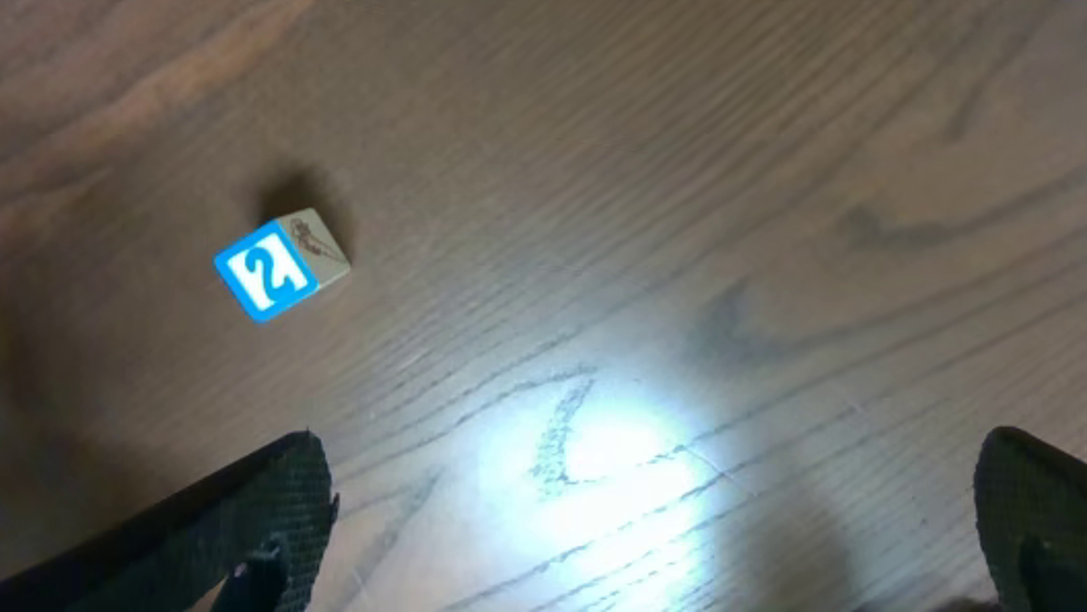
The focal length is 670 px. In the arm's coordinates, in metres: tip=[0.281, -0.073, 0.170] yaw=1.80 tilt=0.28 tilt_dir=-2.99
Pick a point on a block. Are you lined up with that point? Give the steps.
Block: pixel (285, 262)
Where the gripper would land: (635, 255)
Gap right in the image ~ -0.129 m
Gap up in the image ~ 0.003 m
Image right, in the arm's axes = (cos(yaw), sin(yaw)) = (cos(1.80), sin(1.80)) = (-0.227, 0.974)
Image up, in the arm's axes = (-sin(yaw), cos(yaw)) = (-0.974, -0.227)
Move = gap right * image right + gap up * image up = -0.129 * (-0.227, 0.974) + 0.003 * (-0.974, -0.227) = (0.026, -0.126) m
New position = tip + move = (0.281, -0.073) + (0.026, -0.126) = (0.307, -0.199) m
Distance to move = sqrt(0.026**2 + (-0.126)**2) = 0.129 m
Lined up (within 0.02 m)? 0.129 >= 0.02, so no
